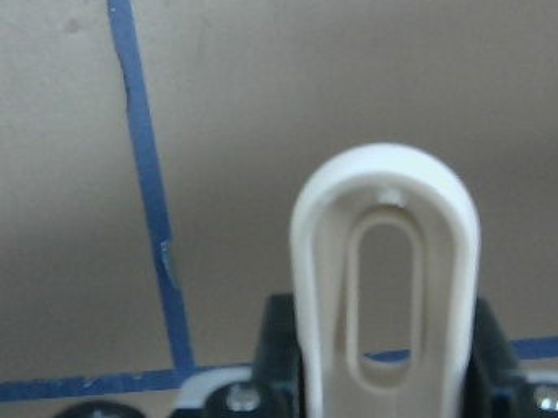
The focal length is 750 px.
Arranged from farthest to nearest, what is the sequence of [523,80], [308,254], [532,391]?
[523,80]
[308,254]
[532,391]

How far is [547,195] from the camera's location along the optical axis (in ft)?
0.998

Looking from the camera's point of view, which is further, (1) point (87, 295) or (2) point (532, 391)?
(1) point (87, 295)

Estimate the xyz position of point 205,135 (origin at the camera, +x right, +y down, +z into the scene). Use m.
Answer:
(-0.031, -0.031, 0.316)

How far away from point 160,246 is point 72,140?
0.058 metres

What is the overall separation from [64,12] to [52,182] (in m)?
0.072

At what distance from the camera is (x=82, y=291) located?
1.103 feet

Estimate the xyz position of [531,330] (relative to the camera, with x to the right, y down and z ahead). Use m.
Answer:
(0.107, 0.052, 0.316)

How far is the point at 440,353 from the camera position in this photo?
0.460ft

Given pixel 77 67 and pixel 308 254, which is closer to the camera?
pixel 308 254

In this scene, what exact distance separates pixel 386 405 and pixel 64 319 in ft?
0.728

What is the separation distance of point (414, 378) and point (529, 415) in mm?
44

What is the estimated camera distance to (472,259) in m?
0.129

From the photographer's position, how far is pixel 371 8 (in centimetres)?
29.7

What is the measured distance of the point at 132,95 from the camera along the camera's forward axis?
317mm

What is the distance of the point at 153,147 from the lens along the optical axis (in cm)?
32.0

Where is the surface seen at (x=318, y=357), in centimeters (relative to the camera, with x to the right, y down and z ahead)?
(0.7, 2.7, 13.9)

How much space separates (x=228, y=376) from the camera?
0.405 feet

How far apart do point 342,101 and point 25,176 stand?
14.0 centimetres

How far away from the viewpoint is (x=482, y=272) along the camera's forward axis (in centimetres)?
31.3

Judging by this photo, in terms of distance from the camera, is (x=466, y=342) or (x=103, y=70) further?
(x=103, y=70)

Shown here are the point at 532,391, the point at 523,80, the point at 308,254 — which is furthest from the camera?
the point at 523,80

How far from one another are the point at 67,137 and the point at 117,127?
0.022 metres
